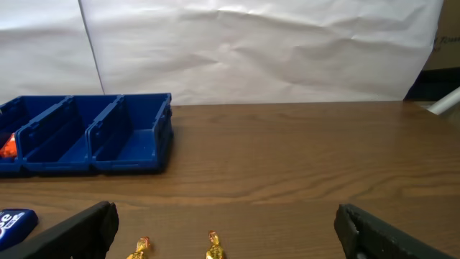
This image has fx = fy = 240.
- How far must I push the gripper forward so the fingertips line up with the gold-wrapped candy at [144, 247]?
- 0.094 m
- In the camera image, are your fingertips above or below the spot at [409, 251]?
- above
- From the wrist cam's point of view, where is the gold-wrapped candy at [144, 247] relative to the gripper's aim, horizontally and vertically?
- 0.096 m to the left and 0.163 m down
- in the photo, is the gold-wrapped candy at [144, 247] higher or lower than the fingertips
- lower
